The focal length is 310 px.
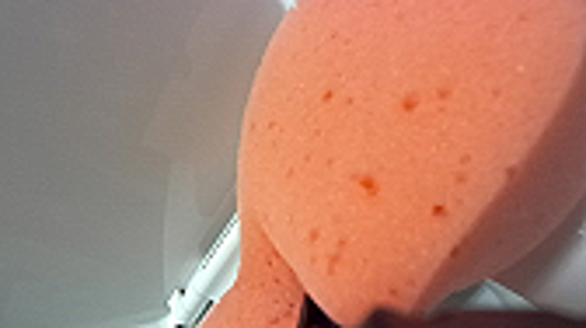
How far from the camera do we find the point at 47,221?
21.2cm

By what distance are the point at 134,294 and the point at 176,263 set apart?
0.048 m

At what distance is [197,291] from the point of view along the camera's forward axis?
0.865 feet

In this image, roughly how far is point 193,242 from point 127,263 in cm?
5.5

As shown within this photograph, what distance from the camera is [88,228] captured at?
0.740 ft

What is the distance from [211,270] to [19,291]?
14.2 cm

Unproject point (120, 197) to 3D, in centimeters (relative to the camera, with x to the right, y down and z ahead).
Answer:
(-12.1, 2.2, 22.3)

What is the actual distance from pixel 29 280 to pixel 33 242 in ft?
0.122

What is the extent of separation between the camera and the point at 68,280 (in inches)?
9.43

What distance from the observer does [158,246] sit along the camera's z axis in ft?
0.829

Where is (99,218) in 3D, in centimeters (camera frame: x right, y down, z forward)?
(-13.7, 3.8, 22.5)

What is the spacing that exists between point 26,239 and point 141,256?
0.078 m

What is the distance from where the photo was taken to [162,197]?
0.235 meters

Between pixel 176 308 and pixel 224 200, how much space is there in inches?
4.50

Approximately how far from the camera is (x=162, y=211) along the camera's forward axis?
24.0cm

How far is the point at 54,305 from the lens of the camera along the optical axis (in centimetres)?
24.5

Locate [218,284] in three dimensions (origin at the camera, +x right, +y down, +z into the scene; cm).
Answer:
(-5.6, 9.9, 25.6)

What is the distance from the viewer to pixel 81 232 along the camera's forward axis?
225 mm
